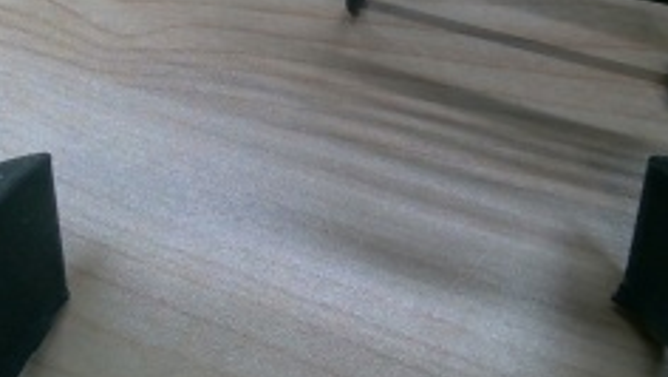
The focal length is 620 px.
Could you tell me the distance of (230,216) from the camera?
103 millimetres

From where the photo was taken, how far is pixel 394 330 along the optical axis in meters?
0.098

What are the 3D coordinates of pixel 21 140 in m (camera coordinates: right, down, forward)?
(-0.056, -0.009, 0.106)

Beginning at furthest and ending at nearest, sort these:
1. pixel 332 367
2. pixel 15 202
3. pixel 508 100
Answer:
pixel 508 100
pixel 332 367
pixel 15 202

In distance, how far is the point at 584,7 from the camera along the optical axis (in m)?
0.125

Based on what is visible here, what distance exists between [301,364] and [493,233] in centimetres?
3.8

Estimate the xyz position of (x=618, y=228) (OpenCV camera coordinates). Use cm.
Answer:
(4.7, 0.6, 10.7)

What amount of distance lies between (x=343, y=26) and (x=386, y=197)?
3.6 cm

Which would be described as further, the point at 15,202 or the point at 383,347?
the point at 383,347

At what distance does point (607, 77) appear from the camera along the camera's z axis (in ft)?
0.389

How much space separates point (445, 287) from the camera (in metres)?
0.101

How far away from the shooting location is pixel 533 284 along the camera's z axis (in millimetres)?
102

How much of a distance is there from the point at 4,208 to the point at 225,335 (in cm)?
4.0

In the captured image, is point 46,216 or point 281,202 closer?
point 46,216

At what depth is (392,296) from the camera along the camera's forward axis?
0.328 ft

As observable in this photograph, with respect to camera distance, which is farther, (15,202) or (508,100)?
(508,100)

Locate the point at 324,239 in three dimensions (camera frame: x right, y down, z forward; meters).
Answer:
(-0.002, 0.008, 0.103)

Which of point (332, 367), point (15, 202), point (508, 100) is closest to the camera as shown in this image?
point (15, 202)

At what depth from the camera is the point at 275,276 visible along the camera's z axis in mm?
100

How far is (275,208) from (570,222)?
50 mm

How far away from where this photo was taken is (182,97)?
0.366 feet
